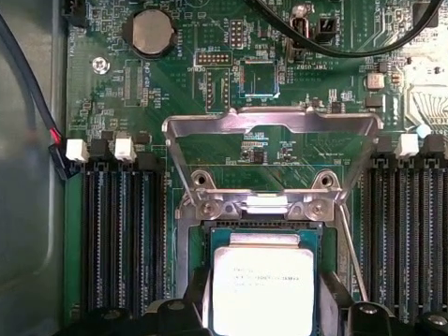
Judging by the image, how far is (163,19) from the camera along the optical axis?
0.17m

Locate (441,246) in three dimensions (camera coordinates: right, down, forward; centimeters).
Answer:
(9.4, 3.4, 15.4)

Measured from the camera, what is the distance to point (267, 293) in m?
0.15

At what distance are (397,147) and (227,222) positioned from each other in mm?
77

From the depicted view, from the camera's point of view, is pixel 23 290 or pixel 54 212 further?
pixel 54 212

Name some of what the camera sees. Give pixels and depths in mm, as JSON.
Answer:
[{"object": "cpu", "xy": [264, 289], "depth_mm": 154}, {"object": "green motherboard", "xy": [245, 79], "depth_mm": 167}]

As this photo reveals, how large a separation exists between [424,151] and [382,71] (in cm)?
4.1

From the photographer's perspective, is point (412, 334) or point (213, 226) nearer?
point (412, 334)

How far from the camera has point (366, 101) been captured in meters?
0.16

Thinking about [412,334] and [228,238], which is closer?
[412,334]

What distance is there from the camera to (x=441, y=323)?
95 millimetres

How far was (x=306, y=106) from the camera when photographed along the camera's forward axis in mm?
165

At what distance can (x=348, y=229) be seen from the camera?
15.5cm

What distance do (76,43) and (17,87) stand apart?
4.3 centimetres

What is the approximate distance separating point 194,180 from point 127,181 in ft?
0.10

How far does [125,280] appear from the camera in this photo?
0.542 ft

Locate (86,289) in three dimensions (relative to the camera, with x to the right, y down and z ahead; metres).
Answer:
(-0.062, 0.055, 0.167)

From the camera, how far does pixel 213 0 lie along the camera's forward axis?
0.17 meters
